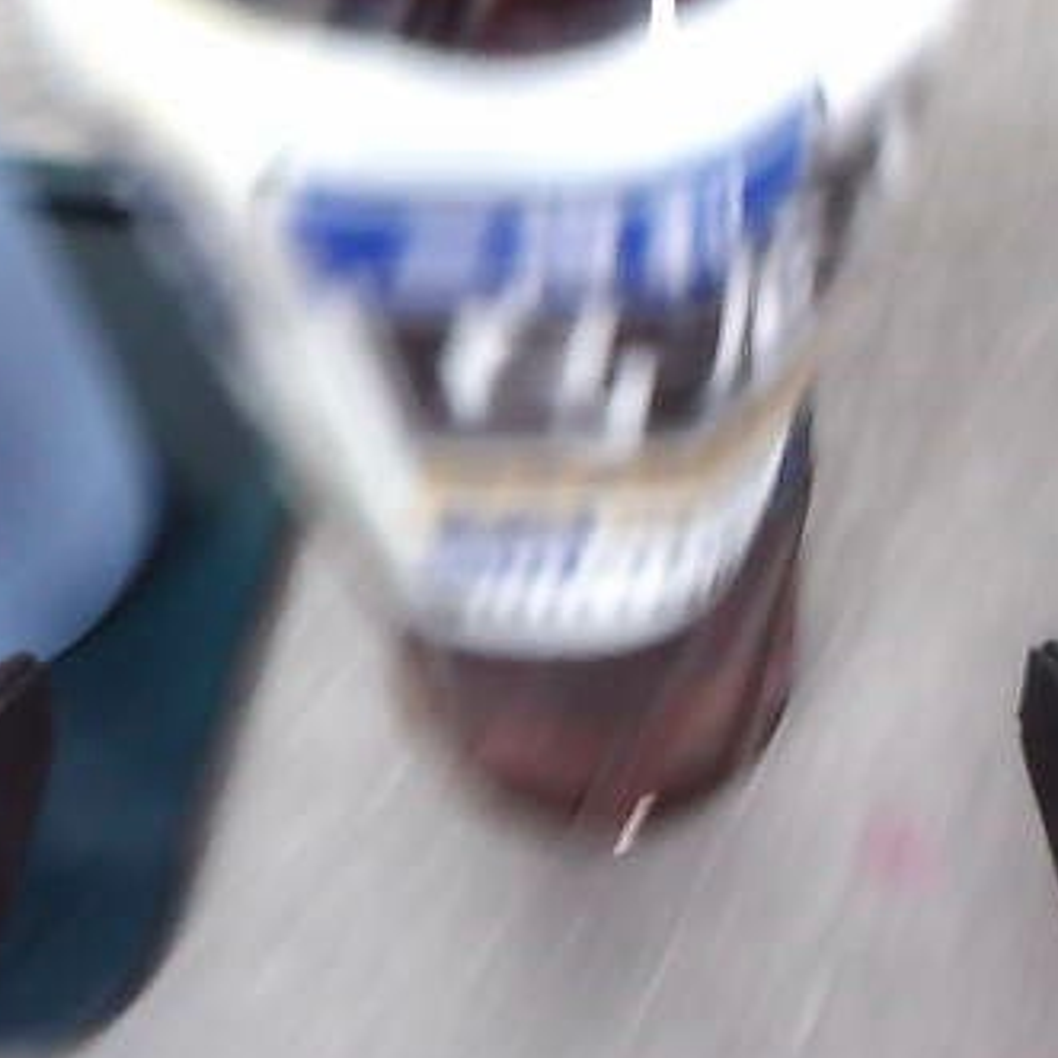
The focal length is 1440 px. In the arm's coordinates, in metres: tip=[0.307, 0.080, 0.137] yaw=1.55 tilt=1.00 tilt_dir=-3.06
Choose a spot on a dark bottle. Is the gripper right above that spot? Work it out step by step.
Dark bottle: pixel (544, 199)
Spot straight below the gripper: (651, 989)
Gap right in the image ≈ 0.008 m (as if seen from straight overhead; perspective puts the point's pixel left of the landing spot)
Gap up in the image ≈ 0.007 m
Image right, in the arm's axes = (cos(yaw), sin(yaw)) = (cos(1.55), sin(1.55)) = (0.021, 1.000)
Image up, in the arm's axes = (-sin(yaw), cos(yaw)) = (-1.000, 0.021)
Move = gap right · image right + gap up · image up = 0.008 · (0.021, 1.000) + 0.007 · (-1.000, 0.021) = (-0.007, 0.008) m
Goal = tip + move = (0.307, 0.080) + (-0.007, 0.008) = (0.300, 0.088) m
Length of the move = √((-0.007)² + 0.008²) = 0.011 m
Lined up (within 0.02 m)? 0.011 < 0.02, so yes
